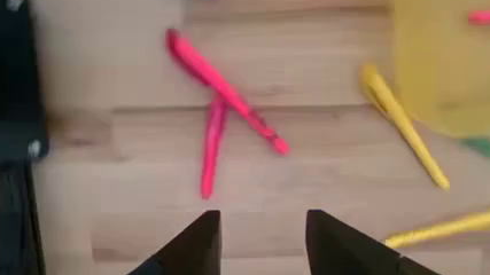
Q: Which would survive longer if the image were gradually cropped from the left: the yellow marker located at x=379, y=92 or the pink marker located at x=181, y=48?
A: the yellow marker
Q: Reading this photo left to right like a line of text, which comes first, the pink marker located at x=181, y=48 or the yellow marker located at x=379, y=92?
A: the pink marker
